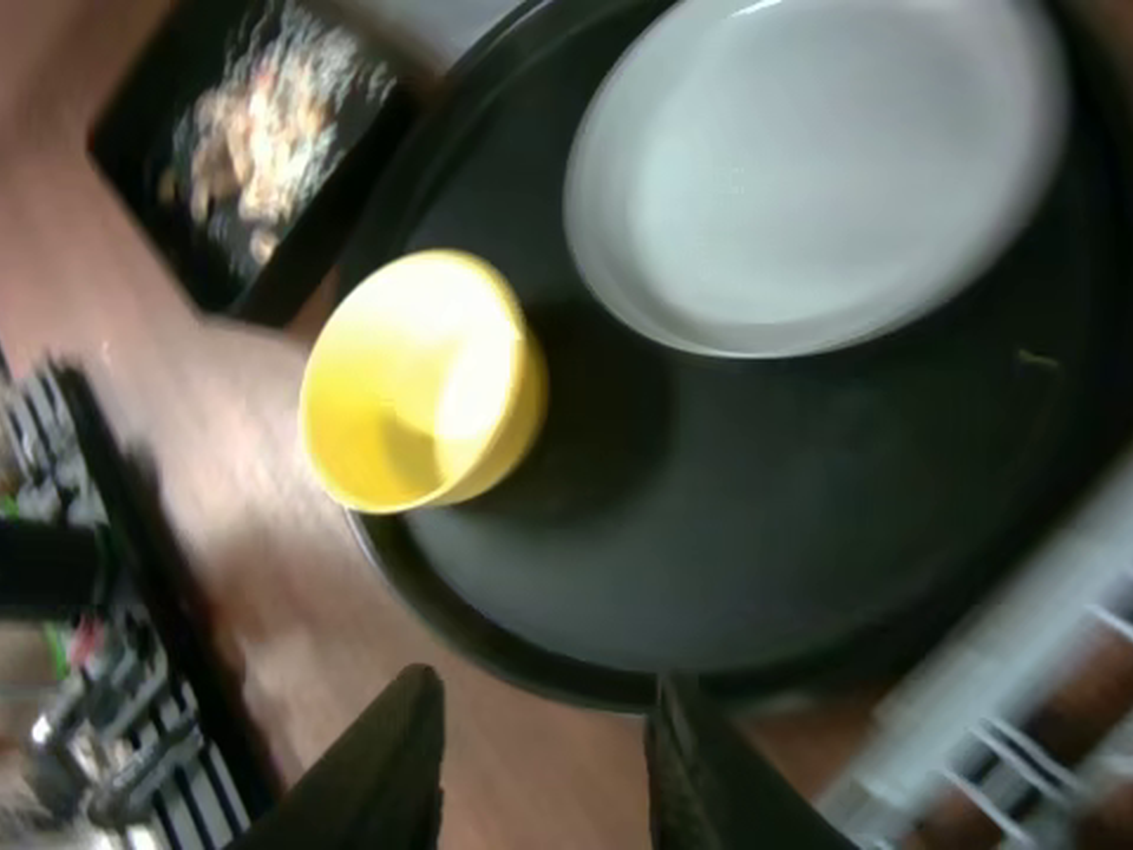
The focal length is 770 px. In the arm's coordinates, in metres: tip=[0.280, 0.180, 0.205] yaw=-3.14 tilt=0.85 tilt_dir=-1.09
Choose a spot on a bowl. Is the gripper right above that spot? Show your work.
Bowl: pixel (423, 390)
Going straight down, the gripper lands at: (810, 676)
Error right in the image ≈ -0.179 m
Error up in the image ≈ 0.135 m
Image right, in the arm's axes = (cos(yaw), sin(yaw)) = (cos(-3.14), sin(-3.14)) = (-1.000, -0.002)
Image up, in the arm's axes = (-sin(yaw), cos(yaw)) = (0.002, -1.000)
Move = error right · image right + error up · image up = -0.179 · (-1.000, -0.002) + 0.135 · (0.002, -1.000) = (0.179, -0.135) m
Goal = tip + move = (0.280, 0.180) + (0.179, -0.135) = (0.459, 0.045) m
Distance to move = √(0.179² + (-0.135)²) = 0.224 m
Lined up (within 0.02 m)? 0.224 ≥ 0.02, so no
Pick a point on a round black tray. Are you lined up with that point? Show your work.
Round black tray: pixel (761, 515)
Going straight down, the gripper lands at: (810, 676)
Error right in the image ≈ -0.015 m
Error up in the image ≈ 0.060 m
Image right, in the arm's axes = (cos(yaw), sin(yaw)) = (cos(-3.14), sin(-3.14)) = (-1.000, -0.002)
Image up, in the arm's axes = (-sin(yaw), cos(yaw)) = (0.002, -1.000)
Move = error right · image right + error up · image up = -0.015 · (-1.000, -0.002) + 0.060 · (0.002, -1.000) = (0.015, -0.060) m
Goal = tip + move = (0.280, 0.180) + (0.015, -0.060) = (0.295, 0.120) m
Distance to move = √(0.015² + (-0.060)²) = 0.062 m
Lined up (within 0.02 m)? 0.062 ≥ 0.02, so no
